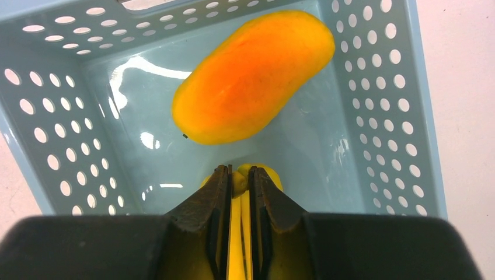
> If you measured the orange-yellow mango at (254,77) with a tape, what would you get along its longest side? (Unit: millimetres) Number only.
111
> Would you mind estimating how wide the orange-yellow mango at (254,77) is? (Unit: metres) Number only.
0.057
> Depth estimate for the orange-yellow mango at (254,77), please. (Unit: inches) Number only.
6.0
